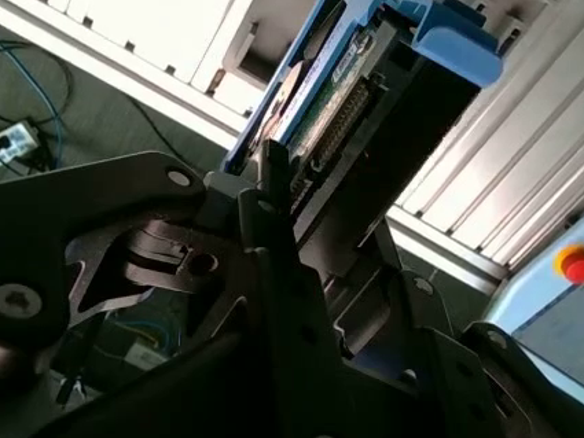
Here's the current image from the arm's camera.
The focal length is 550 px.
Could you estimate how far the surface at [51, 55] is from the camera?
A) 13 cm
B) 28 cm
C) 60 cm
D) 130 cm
D
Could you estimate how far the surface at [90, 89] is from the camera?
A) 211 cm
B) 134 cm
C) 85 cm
B
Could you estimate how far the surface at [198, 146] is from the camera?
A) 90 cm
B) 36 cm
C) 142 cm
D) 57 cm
C
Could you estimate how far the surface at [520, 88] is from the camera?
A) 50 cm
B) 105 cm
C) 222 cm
A
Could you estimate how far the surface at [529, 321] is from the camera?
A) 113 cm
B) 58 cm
B
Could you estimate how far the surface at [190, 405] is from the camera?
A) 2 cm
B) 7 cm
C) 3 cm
B
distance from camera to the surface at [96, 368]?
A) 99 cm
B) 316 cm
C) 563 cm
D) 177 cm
D
